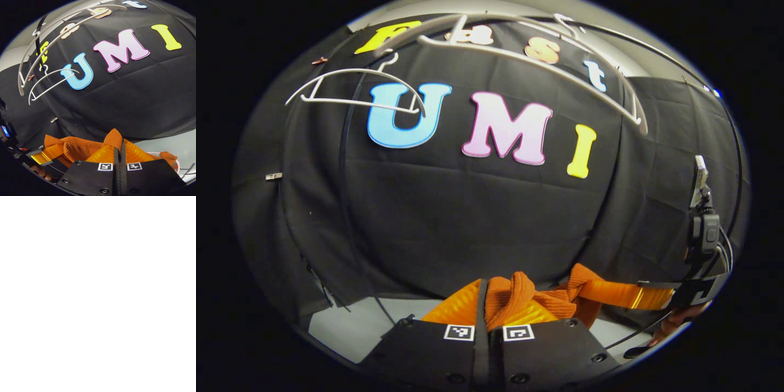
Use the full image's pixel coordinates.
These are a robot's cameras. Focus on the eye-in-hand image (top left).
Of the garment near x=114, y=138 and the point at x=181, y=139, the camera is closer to the garment near x=114, y=138.
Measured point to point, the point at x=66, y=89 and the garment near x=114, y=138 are 77.6 cm apart.
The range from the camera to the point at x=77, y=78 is 71.5 cm.
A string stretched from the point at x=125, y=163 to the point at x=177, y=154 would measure 90.6 cm.
